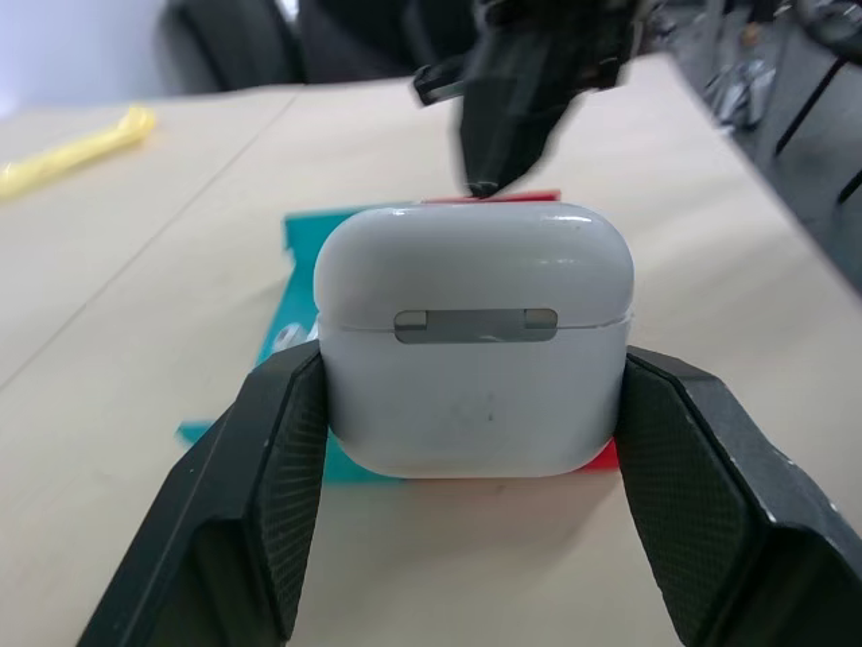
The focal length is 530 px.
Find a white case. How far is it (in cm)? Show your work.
Position in the image: (472, 339)
Endpoints: (319, 343), (625, 337)
Size in pixels = √((625 − 319)² + (343 − 337)²) = 306 px
Physical size ≈ 5.1 cm
Distance = focal length × physical size / size in pixels = 530 × 5.1 / 306 = 8.8 cm
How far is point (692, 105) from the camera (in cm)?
49.1
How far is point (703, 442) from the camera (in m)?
0.065
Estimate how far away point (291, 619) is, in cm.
6.9
